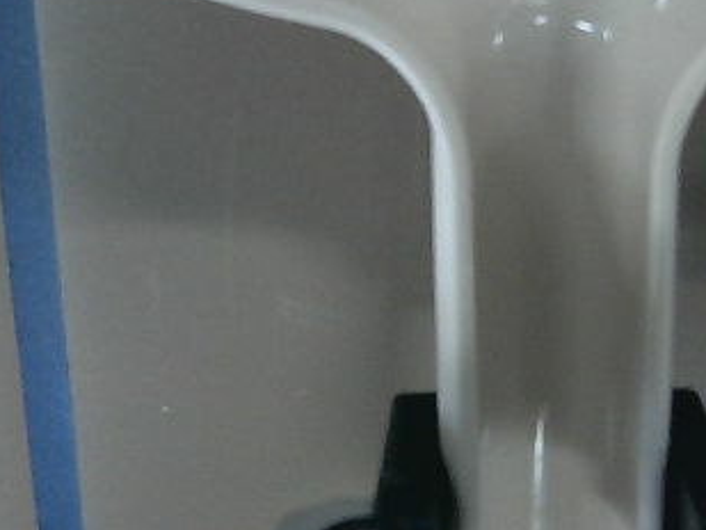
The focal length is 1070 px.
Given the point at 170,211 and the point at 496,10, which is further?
the point at 170,211

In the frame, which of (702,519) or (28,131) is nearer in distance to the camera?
(702,519)

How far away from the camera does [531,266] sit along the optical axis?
0.473 ft

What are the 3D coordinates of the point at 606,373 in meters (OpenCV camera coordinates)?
(0.034, 0.015, 0.142)

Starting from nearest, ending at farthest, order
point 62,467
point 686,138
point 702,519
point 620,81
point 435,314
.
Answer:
point 702,519, point 620,81, point 686,138, point 435,314, point 62,467

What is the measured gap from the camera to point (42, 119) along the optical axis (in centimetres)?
20.5

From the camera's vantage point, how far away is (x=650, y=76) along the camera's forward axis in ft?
0.43

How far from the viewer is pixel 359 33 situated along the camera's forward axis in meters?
0.13

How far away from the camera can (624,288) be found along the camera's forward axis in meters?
0.14

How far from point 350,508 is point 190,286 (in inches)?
3.96

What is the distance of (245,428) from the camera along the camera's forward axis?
0.23 m

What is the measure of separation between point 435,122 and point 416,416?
0.04 meters

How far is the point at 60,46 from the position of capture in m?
0.20

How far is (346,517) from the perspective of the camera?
0.377 feet

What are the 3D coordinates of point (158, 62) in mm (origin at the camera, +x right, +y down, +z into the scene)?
(-35, -37, 198)

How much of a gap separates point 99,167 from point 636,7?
0.367ft

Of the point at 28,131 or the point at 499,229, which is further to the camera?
the point at 28,131

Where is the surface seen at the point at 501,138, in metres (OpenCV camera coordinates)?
(0.020, -0.017, 0.142)

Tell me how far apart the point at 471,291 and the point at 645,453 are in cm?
3.1

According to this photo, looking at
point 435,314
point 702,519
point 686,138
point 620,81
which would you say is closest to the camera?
point 702,519

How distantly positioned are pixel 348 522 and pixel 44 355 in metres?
0.13

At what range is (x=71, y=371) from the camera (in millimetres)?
225
